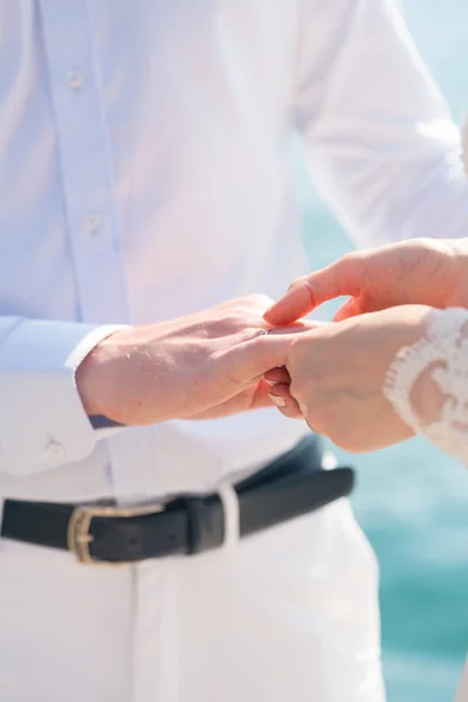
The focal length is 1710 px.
Input: How far should the jaws open to grab the gold belt buckle? In cm, please. Reply in plain English.
Output: 3.7 cm wide.
Input: Compute the depth of the gold belt buckle in camera coordinates. In cm, please. Reply in plain English.
Output: 92.9 cm.
Input: How far does the gold belt buckle extend at its longest? In cm, please. Reply in plain English.
Output: 5.5 cm, roughly.
